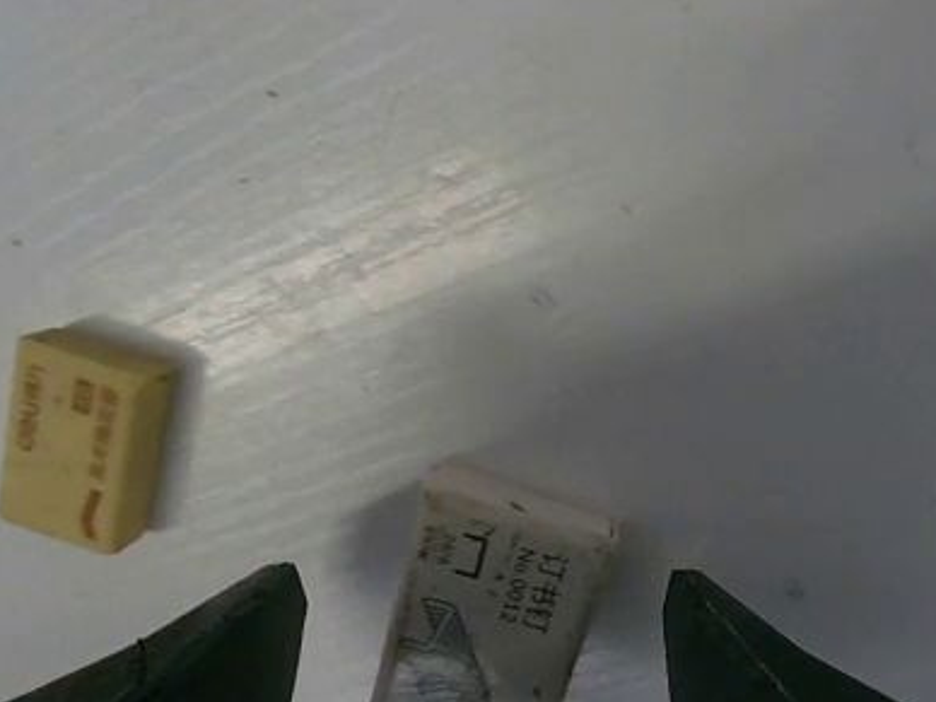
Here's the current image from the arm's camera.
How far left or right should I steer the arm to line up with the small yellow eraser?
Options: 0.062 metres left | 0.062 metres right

0.062 metres left

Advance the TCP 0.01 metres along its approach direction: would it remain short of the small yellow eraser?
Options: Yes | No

Yes

